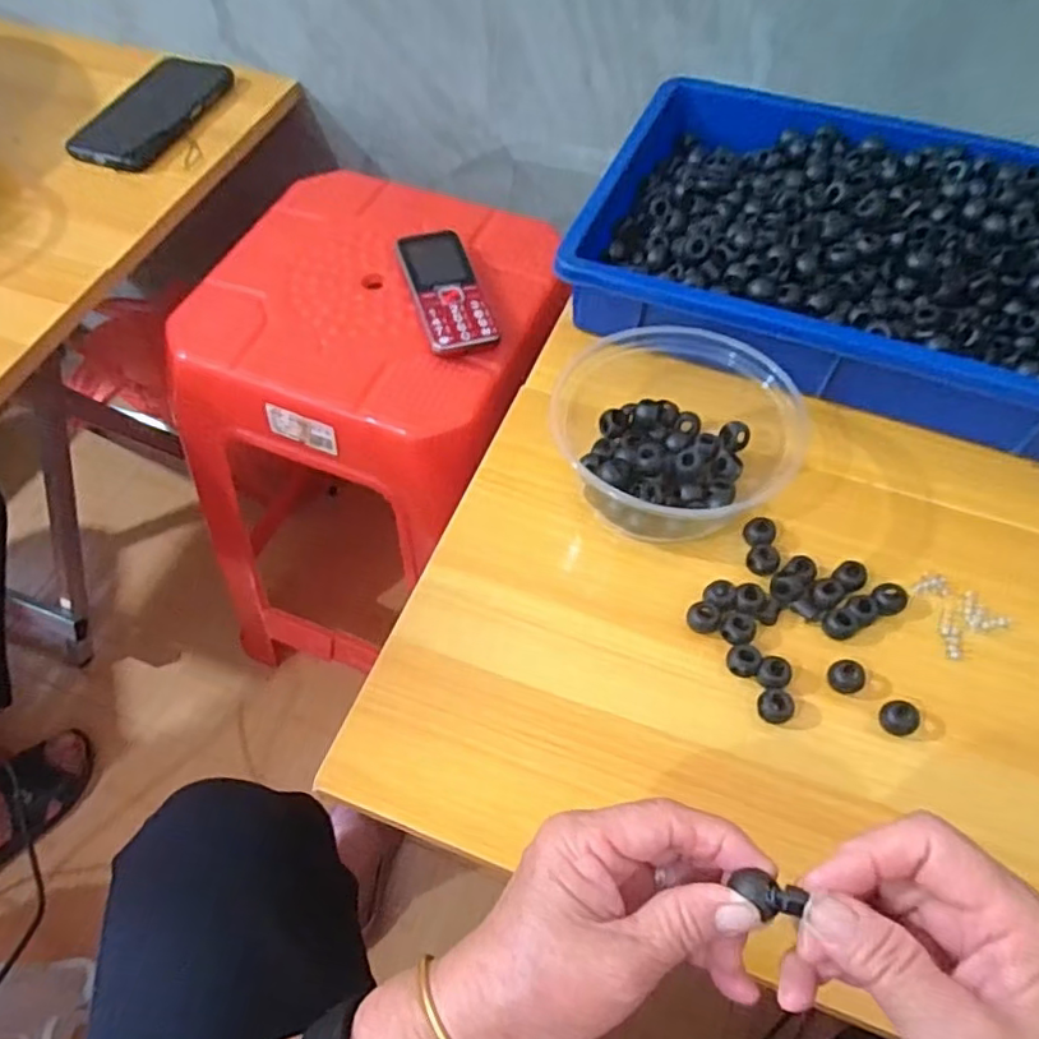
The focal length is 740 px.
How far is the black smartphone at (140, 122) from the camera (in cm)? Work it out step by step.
Opposite edges: (95, 166), (215, 63)
True size parallel to the image plane ≈ 14.0 cm
Size in the image = √((215 − 95)² + (166 − 63)²) = 158 px
Distance from the camera = focal length × true size / size in the image = 740 × 14.0 / 158 = 65.6 cm
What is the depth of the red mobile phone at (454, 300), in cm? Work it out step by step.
Opposite edges: (427, 233), (470, 352)
True size parallel to the image plane ≈ 9.7 cm
Size in the image = √((470 − 427)² + (352 − 233)²) = 127 px
Distance from the camera = focal length × true size / size in the image = 740 × 9.7 / 127 = 56.5 cm
